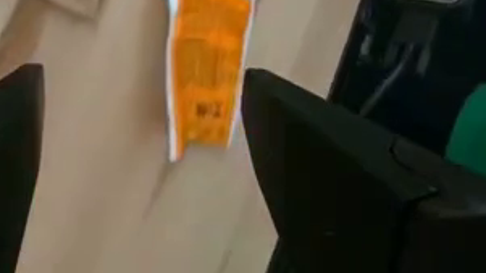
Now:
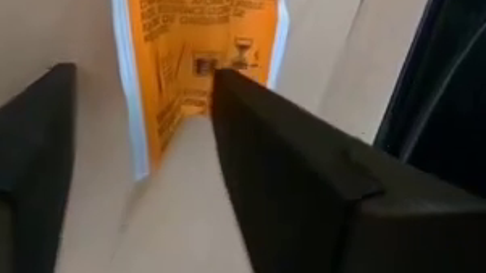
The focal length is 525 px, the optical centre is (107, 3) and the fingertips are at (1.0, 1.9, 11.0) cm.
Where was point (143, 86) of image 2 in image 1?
[177, 112]
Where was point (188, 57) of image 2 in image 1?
[193, 104]
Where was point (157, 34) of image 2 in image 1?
[183, 88]
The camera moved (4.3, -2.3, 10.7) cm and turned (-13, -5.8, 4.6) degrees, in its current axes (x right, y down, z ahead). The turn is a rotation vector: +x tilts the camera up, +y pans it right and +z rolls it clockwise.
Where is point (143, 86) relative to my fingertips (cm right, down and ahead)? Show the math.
Match in image 1: (177, 112)
Lens distortion: small
Without the rotation = (177, 112) rotated by (13, 5.8, -4.6) degrees = (234, -16)
Parallax in y = -16 - 86 = -102 px
Pixels from centre = -16 - 3 = -19 px
Depth = (focal length * move down - pixels from centre * move ahead) / parallax = (525 * (-2.3) - (-19) * 10.7) / (-102) = (-1207.5 - (-203.3)) / (-102) = -1004.2 / (-102) = 9.8 cm
Right of the camera = (x - centre x) * depth / focal length = (143 - 107) * 9.8 / 525 = 0.7 cm
Down from the camera = (y - centre y) * depth / focal length = (86 - 3) * 9.8 / 525 = 1.5 cm
Offset = (right, down, depth) - fingertips = (0.7, 1.5, 9.8) - (1.0, 1.9, 11.0) = (-0.3, -0.4, -1.2) cm
Between the fingers? yes
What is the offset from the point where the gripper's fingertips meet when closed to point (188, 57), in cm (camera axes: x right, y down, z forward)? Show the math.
Match in image 1: (193, 104)
Lens distortion: small
Without the rotation = (193, 104) rotated by (13, 5.8, -4.6) degrees = (250, -25)
Parallax in y = -25 - 57 = -82 px
Pixels from centre = -25 - 3 = -28 px
Depth = (focal length * move down - pixels from centre * move ahead) / parallax = (525 * (-2.3) - (-28) * 10.7) / (-82) = (-1207.5 - (-299.6)) / (-82) = -907.9 / (-82) = 11.1 cm
Right of the camera = (x - centre x) * depth / focal length = (188 - 107) * 11.1 / 525 = 1.7 cm
Down from the camera = (y - centre y) * depth / focal length = (57 - 3) * 11.1 / 525 = 1.1 cm
Offset = (right, down, depth) - fingertips = (1.7, 1.1, 11.1) - (1.0, 1.9, 11.0) = (0.7, -0.8, 0.1) cm
Between the fingers? yes
